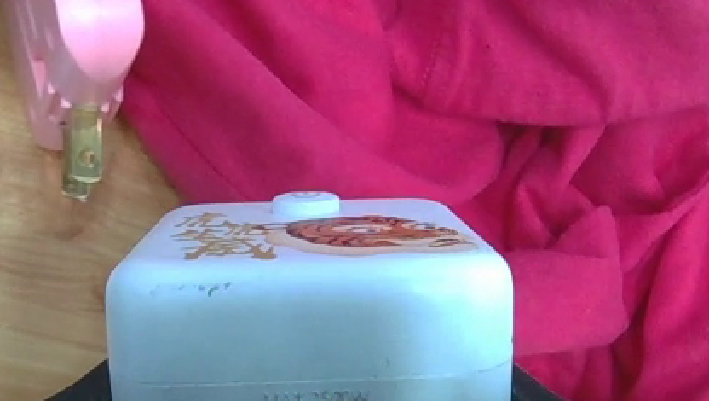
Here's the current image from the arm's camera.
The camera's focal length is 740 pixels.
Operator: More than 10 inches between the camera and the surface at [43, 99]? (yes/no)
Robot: no
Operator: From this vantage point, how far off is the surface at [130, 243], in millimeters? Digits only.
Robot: 193
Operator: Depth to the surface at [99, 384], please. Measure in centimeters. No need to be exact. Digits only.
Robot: 11
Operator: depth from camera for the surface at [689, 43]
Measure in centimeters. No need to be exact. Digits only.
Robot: 20
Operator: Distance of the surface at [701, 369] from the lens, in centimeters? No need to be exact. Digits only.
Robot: 21
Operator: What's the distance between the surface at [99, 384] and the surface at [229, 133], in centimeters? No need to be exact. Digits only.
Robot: 8
